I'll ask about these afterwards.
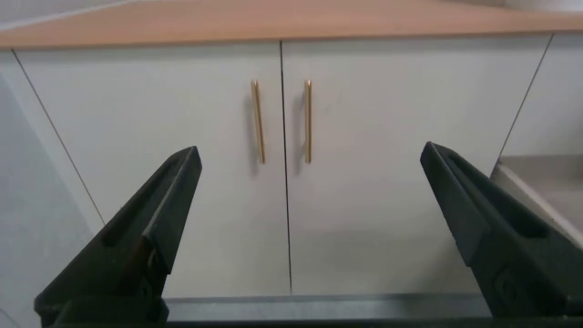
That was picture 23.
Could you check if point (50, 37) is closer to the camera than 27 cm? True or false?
false
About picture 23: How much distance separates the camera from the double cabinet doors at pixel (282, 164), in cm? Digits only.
52.7
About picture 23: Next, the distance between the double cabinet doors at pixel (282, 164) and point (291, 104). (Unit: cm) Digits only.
11.4
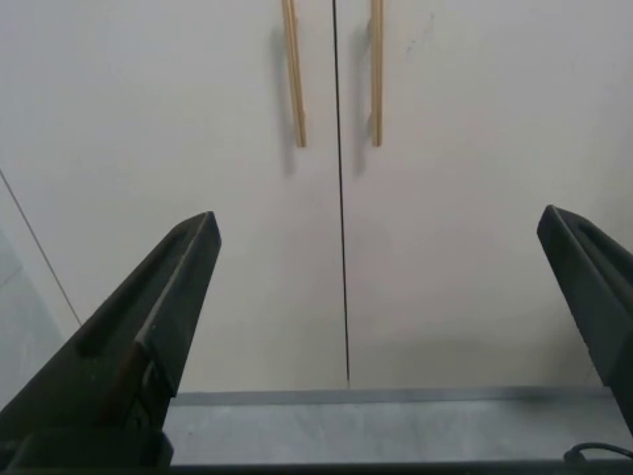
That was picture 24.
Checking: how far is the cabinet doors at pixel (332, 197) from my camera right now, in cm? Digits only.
49.8
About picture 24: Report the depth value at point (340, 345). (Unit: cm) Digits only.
63.6
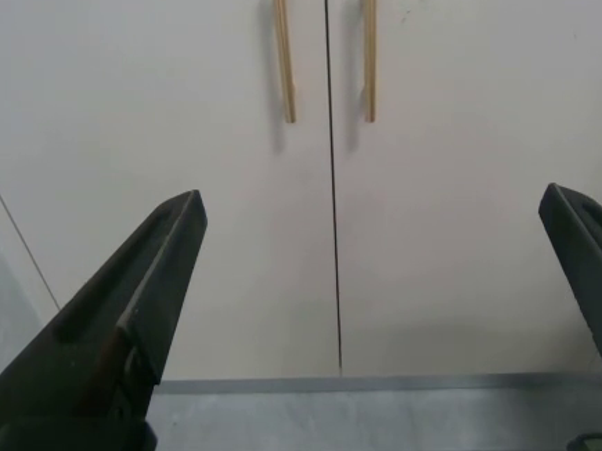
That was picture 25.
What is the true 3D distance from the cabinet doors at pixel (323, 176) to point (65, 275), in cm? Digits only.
36.4
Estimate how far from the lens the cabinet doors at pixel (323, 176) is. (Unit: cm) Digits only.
49.8
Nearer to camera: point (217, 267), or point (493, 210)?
point (493, 210)
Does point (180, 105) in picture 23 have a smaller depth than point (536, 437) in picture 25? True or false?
true
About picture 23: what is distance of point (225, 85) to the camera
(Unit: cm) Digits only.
44.5
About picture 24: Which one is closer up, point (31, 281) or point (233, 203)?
point (233, 203)
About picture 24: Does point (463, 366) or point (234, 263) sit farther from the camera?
point (463, 366)
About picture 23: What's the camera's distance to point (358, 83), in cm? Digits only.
44.5
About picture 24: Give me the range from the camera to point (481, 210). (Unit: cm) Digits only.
49.7
